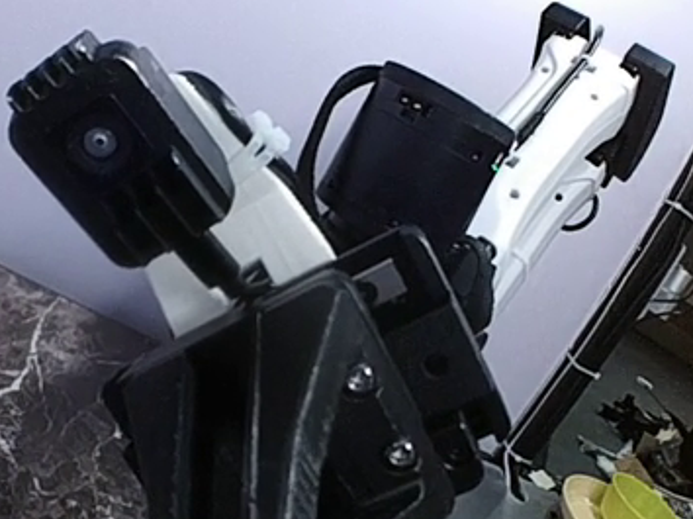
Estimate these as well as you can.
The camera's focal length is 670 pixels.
Work out how far the point at [680, 214] is from the camera's viewpoint.
Answer: The range from the camera to the point at [680, 214] is 0.655 m.
Camera-to-point at [271, 488] range?
Answer: Judging by eye, the point at [271, 488] is 0.109 m from the camera.
How far from the camera would you say the point at [277, 77] is?
Answer: Looking through the camera, the point at [277, 77] is about 0.621 m away.
Looking from the camera, how much further away is the point at [684, 363] than the point at [155, 394]?
Answer: The camera's distance to the point at [684, 363] is greater than its distance to the point at [155, 394] by 5.006 m.
How far do you reckon the point at [680, 214] is from the point at [308, 106]?
Answer: In the real scene, the point at [680, 214] and the point at [308, 106] are separated by 0.402 m, point to point.
